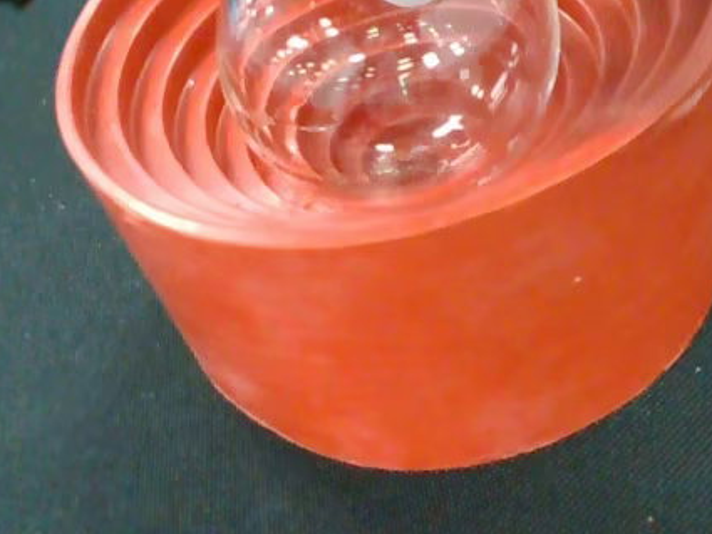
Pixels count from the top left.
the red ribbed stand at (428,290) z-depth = 12 centimeters
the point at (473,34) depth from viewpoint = 14 centimeters
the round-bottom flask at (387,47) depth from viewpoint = 14 centimeters
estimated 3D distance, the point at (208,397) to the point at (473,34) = 7 centimeters
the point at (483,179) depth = 14 centimeters
